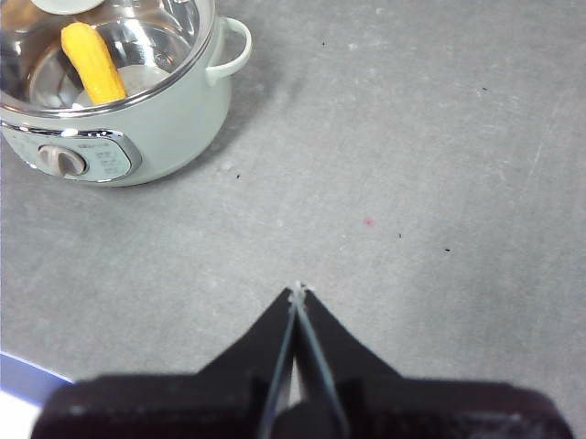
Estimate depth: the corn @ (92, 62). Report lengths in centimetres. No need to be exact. 43
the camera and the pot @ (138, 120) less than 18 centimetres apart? No
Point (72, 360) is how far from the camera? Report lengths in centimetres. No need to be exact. 39
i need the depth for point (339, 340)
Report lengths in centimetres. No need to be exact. 9
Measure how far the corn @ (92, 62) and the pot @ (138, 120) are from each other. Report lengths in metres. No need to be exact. 0.13
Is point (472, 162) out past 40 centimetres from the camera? Yes
